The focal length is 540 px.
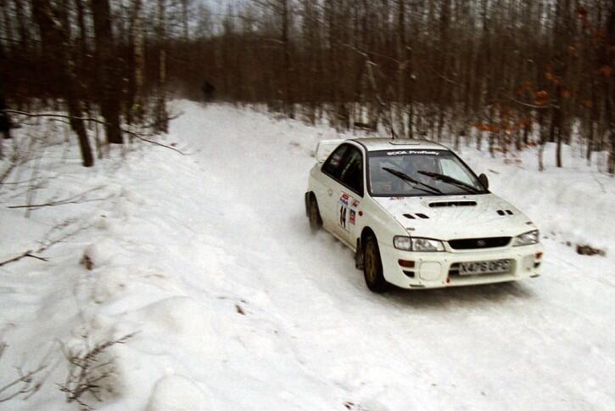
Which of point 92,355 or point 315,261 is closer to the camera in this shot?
point 92,355

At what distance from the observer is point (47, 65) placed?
30.5ft

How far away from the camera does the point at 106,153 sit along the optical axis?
1172cm

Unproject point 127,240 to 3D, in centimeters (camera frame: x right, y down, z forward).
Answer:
(-196, 38, 587)

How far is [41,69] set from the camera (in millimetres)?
9042

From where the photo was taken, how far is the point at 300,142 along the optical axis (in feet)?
59.8

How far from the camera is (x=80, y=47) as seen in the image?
11579 mm

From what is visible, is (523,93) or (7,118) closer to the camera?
(7,118)

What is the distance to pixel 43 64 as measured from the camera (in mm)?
8949

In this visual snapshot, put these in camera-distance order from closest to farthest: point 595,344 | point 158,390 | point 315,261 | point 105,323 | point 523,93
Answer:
point 158,390, point 105,323, point 595,344, point 315,261, point 523,93

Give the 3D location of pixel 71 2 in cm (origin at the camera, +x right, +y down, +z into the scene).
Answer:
(-475, -408, 1089)

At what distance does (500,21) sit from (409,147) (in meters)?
12.2

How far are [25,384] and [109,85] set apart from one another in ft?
30.2

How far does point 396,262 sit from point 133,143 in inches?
403

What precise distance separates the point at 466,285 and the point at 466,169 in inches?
74.9

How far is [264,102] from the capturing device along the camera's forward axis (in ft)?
107

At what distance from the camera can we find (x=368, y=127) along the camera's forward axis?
18.0 meters

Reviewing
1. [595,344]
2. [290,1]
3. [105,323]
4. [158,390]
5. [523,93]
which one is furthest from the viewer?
[290,1]

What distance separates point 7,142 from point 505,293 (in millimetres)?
10735

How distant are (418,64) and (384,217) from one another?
1093 cm

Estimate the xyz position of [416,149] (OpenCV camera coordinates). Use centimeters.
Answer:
(145, -75, 721)

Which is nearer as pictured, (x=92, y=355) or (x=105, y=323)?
(x=92, y=355)

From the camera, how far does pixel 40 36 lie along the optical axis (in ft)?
28.3
